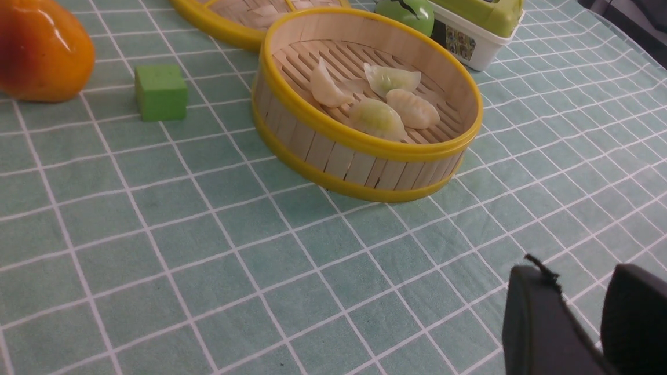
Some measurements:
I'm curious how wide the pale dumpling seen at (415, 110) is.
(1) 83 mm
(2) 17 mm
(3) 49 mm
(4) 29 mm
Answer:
4
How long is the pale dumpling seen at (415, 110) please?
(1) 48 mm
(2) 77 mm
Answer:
1
